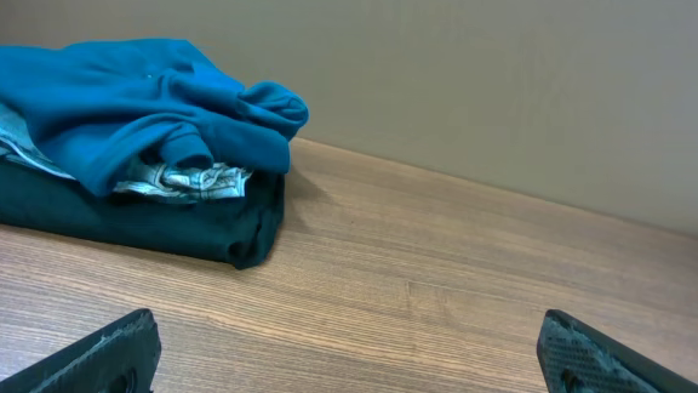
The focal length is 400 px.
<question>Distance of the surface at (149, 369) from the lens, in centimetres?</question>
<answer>9.2 centimetres or so.</answer>
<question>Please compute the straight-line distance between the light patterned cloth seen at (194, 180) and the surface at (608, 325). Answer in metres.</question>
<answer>Just about 0.435 metres.</answer>
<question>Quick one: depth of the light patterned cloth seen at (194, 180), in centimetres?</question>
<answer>About 33.1 centimetres from the camera.</answer>
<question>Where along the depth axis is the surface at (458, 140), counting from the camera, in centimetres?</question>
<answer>I'd estimate 61.0 centimetres.</answer>
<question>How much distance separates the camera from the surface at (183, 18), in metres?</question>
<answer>About 0.544 metres.</answer>
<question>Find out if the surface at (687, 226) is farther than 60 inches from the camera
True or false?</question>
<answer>False.</answer>
